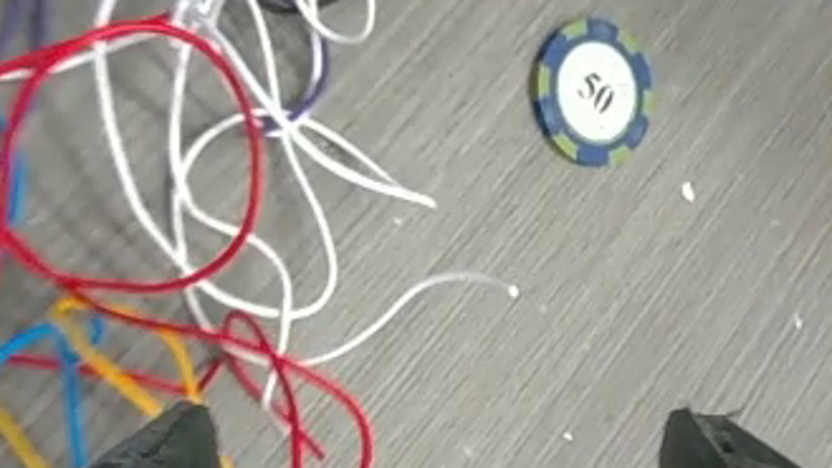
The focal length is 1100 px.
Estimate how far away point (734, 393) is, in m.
0.34
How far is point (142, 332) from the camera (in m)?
0.24
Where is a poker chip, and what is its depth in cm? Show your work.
Location: (590, 67)
Opposite edges: (593, 18), (593, 165)
Size in pixels = 165 - 18 = 147 px
Actual size ~ 4.0 cm
Depth = focal length * actual size / size in pixels = 1100 * 4.0 / 147 = 29.9 cm
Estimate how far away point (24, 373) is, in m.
0.23
